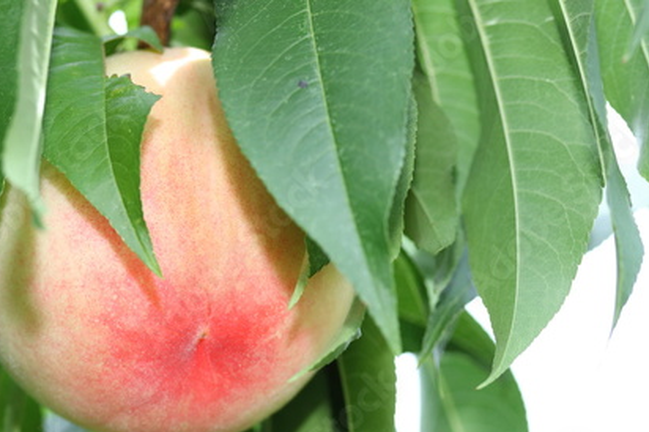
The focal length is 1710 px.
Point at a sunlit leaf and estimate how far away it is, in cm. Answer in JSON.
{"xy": [98, 134], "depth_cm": 33.5}
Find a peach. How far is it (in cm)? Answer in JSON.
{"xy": [147, 317], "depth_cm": 35.6}
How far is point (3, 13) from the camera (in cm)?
34.2
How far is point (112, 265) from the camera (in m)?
0.353
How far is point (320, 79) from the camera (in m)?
0.316
